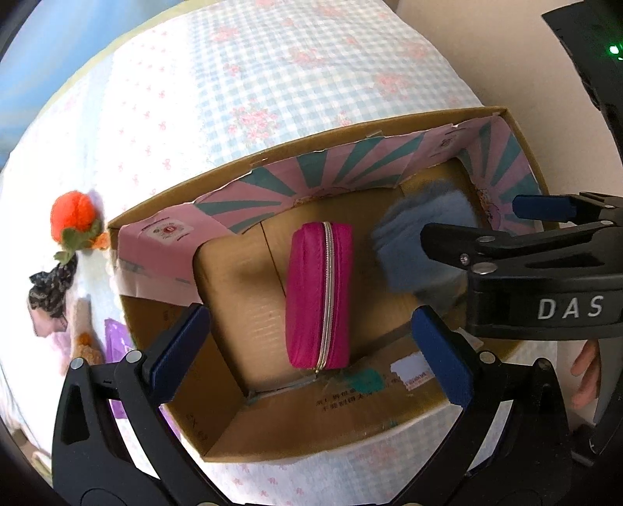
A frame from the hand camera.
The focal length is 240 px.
The point at (x=425, y=407) appears at a camera distance of 100 mm.
The magenta zippered fabric pouch at (x=319, y=296) appears at a camera distance of 133 mm.
The point at (x=197, y=283) appears at a camera distance of 195 mm.
The point at (x=420, y=388) appears at a camera distance of 115 mm.
The point at (x=363, y=200) appears at a camera distance of 206 mm.
